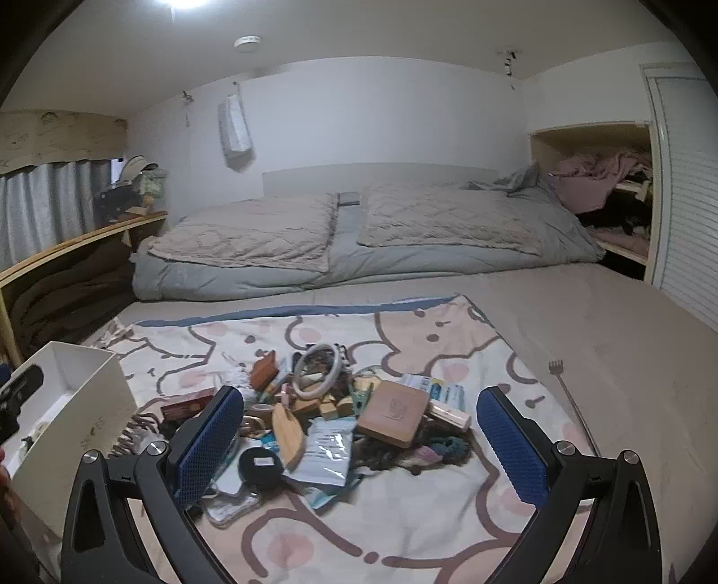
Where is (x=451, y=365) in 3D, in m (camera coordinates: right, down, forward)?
(0.144, 0.090, 0.424)

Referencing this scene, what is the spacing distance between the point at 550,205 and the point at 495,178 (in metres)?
0.327

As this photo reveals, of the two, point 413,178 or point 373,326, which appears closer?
point 373,326

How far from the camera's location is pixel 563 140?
94.1cm

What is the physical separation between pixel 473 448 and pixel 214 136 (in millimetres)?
1473

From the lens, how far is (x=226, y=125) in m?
0.903

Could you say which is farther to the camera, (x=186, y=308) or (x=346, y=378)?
(x=186, y=308)

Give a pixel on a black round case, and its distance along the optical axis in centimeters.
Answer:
[261,466], 24.0 centimeters

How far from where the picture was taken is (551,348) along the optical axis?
434 millimetres

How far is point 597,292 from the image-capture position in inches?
24.25

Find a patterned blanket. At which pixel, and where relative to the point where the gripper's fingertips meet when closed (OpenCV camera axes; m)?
(404, 530), offset (0.038, 0.167, 0.064)

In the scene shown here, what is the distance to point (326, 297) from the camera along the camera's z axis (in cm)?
79.3

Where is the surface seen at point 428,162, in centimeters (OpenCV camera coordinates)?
(31.4, -69.0, 114.8)

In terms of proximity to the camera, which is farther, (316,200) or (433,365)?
(316,200)

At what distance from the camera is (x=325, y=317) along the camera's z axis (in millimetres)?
574

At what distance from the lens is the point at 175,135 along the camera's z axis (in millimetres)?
952

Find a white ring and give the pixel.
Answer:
[317,371]

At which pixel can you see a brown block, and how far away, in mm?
(394,413), 286 mm

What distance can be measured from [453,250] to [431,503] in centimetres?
79.4

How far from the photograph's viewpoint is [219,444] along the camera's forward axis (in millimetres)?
81

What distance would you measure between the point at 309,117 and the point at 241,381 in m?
1.166
